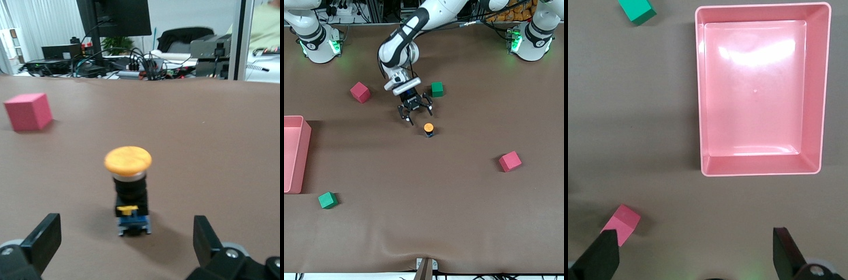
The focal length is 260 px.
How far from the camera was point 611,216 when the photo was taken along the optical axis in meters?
0.68

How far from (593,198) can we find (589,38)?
38.0 cm

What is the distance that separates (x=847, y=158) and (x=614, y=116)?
1.831 feet

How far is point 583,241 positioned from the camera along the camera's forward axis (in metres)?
0.70

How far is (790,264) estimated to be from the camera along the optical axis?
11.5cm

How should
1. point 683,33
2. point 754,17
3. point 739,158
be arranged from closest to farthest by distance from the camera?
point 754,17 < point 683,33 < point 739,158

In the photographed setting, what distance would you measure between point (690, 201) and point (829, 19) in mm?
495

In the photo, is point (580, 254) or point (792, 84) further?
point (580, 254)

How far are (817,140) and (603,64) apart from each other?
1.595 feet

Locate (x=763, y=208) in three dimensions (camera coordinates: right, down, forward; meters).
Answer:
(0.140, 0.172, 0.661)

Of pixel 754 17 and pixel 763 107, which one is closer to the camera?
pixel 754 17

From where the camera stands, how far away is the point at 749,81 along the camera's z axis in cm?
58.2

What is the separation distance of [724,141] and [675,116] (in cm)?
12.8

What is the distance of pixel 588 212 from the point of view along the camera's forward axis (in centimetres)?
68.1

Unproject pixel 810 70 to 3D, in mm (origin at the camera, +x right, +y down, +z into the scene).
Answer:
(215, -146, 543)

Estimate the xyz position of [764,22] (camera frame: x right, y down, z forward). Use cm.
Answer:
(12.0, -24.8, 54.9)

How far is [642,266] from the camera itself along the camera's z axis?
0.72 m

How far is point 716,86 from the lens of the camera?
58.9 centimetres

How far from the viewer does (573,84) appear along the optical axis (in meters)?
0.60

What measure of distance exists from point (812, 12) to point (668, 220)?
0.57m

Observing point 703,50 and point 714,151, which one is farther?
point 714,151

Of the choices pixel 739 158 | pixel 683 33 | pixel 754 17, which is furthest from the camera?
pixel 739 158

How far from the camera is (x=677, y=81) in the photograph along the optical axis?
58.9 centimetres
